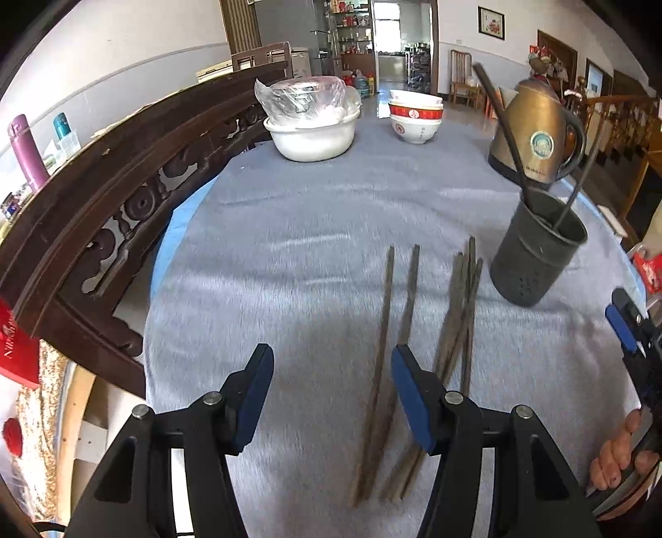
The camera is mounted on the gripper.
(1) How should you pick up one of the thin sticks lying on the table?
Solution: Close your jaws gently around the middle of a single stick and lift it without dragging the others.
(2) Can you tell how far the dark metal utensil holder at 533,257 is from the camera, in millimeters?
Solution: 168 mm
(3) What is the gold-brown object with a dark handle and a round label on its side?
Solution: It is a kettle.
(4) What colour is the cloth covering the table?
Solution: Greyish blue
